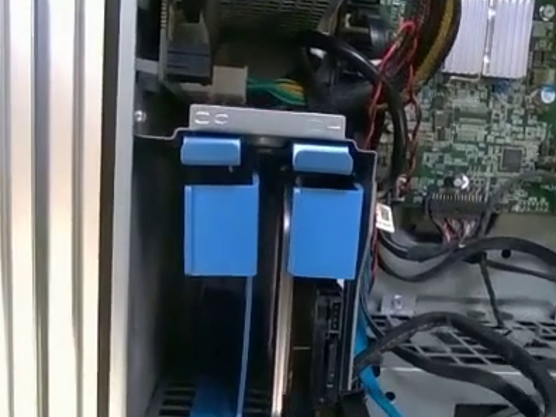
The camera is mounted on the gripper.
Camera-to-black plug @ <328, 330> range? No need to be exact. around 7 inches
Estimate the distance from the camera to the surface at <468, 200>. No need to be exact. around 12 inches
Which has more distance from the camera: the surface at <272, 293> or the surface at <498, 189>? the surface at <498, 189>
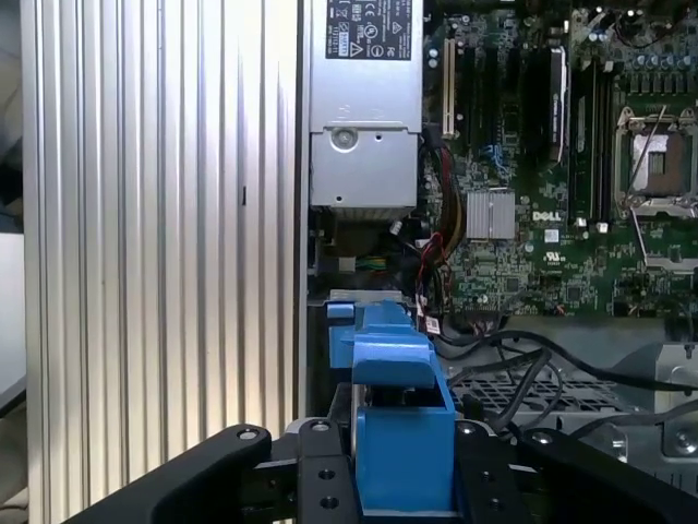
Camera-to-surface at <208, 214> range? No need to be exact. around 16 inches
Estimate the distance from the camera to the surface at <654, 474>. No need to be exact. around 13 inches
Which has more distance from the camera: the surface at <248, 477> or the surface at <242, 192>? the surface at <242, 192>
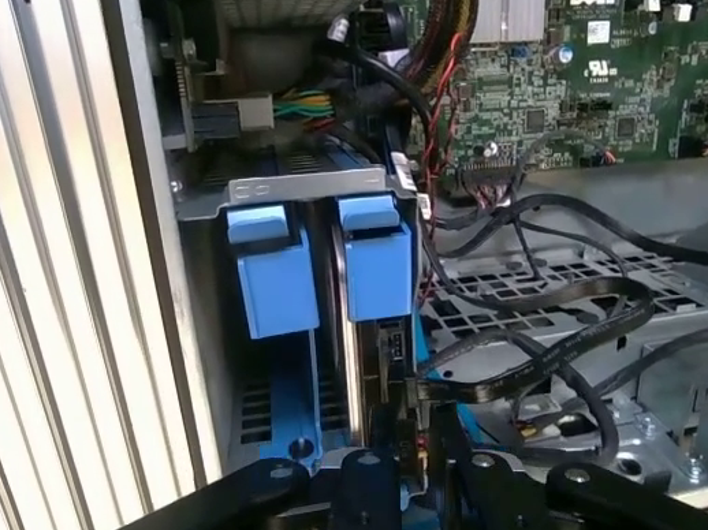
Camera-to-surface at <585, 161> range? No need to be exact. around 12 inches
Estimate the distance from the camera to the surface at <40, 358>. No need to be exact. around 12 inches
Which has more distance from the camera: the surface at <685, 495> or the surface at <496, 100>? the surface at <496, 100>
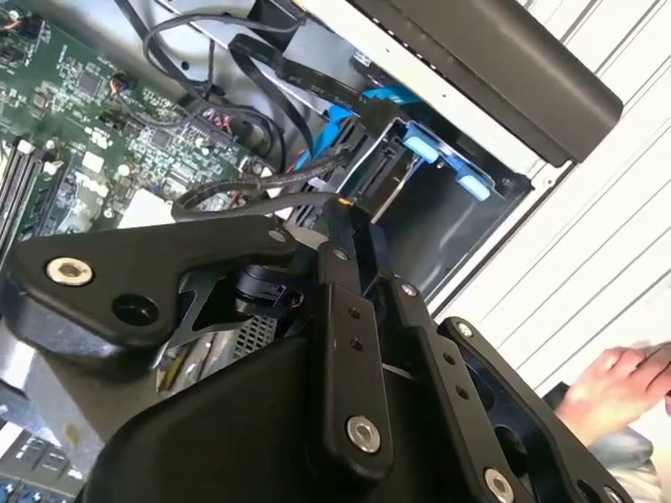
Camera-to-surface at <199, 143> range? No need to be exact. around 12 inches
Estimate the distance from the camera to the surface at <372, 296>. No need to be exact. around 5 inches
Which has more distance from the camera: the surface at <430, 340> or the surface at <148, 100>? the surface at <148, 100>
